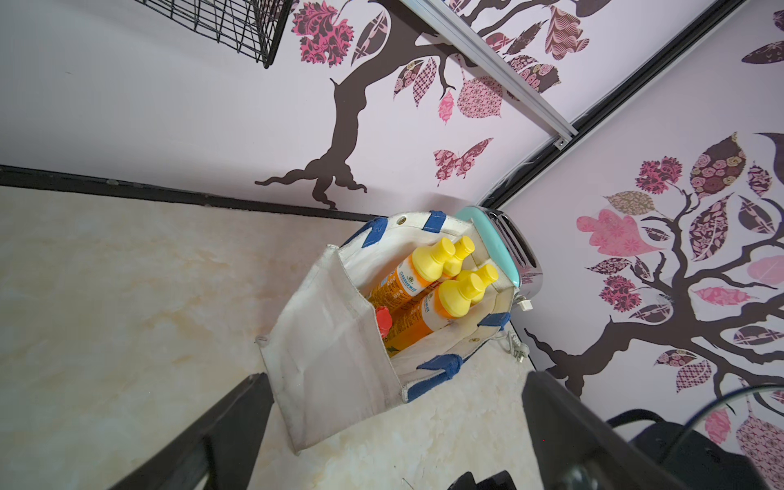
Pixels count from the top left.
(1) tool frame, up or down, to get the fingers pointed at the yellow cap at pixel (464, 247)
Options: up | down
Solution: down
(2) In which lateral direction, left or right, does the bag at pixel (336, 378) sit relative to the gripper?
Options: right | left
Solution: left
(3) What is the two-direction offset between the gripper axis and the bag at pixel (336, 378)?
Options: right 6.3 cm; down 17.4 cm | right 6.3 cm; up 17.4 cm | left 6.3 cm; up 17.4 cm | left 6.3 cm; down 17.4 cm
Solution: left 6.3 cm; down 17.4 cm
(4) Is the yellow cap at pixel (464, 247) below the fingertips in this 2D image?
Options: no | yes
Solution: no
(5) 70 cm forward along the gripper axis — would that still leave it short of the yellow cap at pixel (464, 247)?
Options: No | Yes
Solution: No
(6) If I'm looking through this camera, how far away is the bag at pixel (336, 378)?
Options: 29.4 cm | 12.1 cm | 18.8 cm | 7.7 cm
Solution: 29.4 cm
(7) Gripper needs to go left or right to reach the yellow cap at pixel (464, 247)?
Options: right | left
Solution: right
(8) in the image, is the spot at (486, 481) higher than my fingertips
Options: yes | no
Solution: no
